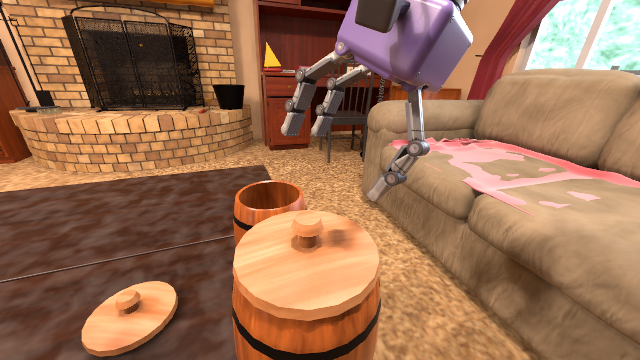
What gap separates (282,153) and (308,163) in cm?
43.0

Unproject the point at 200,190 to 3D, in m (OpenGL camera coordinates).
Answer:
(-0.399, -0.035, -0.801)

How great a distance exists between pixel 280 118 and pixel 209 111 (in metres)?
0.715

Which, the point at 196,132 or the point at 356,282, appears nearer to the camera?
the point at 356,282

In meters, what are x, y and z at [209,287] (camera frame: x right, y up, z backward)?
(-0.205, -0.199, -0.445)

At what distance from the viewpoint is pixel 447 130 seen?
1518 mm

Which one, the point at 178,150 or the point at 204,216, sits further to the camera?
the point at 178,150

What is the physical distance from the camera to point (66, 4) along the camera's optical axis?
83.83 inches

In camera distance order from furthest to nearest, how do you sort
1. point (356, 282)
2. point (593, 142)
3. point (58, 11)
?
point (58, 11) > point (593, 142) > point (356, 282)

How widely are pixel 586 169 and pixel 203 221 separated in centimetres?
150.2

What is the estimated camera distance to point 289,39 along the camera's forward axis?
289.8cm

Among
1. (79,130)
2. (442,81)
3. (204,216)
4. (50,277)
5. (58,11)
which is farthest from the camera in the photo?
(58,11)

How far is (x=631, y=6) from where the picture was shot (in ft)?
20.123

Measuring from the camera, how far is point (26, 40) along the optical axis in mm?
2139

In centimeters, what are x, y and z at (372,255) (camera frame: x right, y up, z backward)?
(5.0, -7.3, -23.0)

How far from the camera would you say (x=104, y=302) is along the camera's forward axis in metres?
0.393

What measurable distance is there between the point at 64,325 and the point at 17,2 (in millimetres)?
3251

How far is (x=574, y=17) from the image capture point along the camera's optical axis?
24.857 feet

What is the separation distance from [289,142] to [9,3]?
2.612 meters

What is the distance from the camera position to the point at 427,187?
1050mm

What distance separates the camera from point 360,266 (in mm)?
216

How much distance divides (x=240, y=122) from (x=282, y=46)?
1.104 m

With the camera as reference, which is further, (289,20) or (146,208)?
(289,20)
